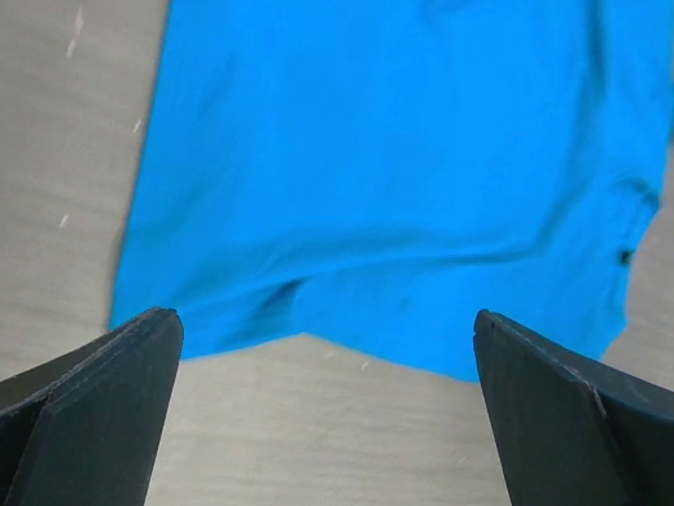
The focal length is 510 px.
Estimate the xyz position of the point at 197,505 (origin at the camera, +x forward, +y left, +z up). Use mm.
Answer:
(342, 95, -172)

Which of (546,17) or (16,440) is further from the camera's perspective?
(546,17)

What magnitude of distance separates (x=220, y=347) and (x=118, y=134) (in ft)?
0.50

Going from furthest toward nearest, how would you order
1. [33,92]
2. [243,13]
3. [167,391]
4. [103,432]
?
[243,13] > [33,92] > [167,391] > [103,432]

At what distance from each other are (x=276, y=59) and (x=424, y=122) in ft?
0.45

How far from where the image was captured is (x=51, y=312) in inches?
11.76

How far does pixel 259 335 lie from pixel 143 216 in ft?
0.37

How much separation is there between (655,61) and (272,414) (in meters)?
0.57

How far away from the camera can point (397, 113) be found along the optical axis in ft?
1.36

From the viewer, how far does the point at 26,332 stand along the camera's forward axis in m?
0.29

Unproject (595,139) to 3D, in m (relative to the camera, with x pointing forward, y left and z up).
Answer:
(0.532, -0.272, 0.119)

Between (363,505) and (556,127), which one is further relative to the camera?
(556,127)

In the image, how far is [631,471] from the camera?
0.07 meters

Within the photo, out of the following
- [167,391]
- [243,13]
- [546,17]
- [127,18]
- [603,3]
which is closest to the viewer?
[167,391]

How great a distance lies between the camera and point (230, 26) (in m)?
0.35

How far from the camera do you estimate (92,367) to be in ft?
0.32

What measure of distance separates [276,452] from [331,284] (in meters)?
0.13

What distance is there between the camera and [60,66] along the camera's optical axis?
0.30 metres

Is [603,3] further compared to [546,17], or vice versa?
[603,3]

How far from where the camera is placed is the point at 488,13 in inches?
18.08

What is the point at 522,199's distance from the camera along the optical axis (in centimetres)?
48.4

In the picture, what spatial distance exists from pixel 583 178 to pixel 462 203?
0.553ft

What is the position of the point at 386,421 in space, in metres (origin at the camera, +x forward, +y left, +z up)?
(0.415, -0.041, -0.138)
